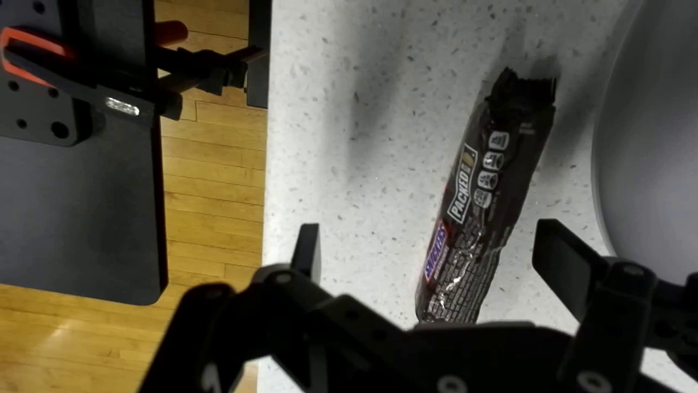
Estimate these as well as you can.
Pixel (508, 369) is twelve centimetres above the countertop.
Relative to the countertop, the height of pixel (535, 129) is two centimetres.
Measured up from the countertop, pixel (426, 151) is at zero centimetres.
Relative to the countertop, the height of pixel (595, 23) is zero centimetres.
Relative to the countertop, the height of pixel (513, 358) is twelve centimetres.
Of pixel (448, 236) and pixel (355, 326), pixel (355, 326) is higher.
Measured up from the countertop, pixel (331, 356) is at twelve centimetres.
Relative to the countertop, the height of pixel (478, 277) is three centimetres.
